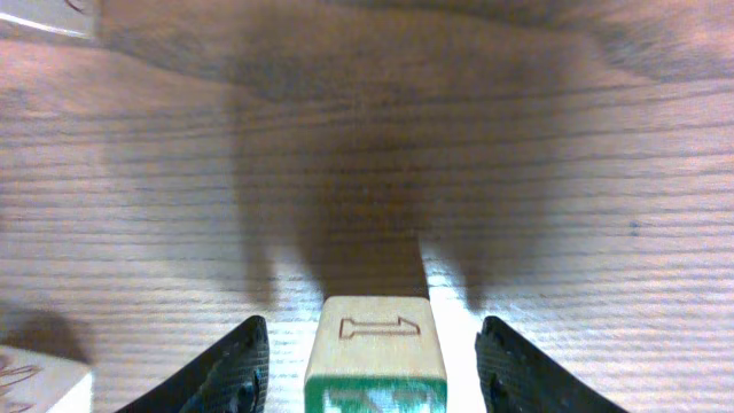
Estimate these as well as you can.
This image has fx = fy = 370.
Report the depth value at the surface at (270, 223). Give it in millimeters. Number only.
97
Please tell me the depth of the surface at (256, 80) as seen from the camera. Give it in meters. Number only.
0.086
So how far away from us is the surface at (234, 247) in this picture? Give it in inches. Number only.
3.9
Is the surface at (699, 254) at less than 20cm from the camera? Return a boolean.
true
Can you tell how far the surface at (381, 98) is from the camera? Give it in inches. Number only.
3.4
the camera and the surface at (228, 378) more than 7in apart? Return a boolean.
false
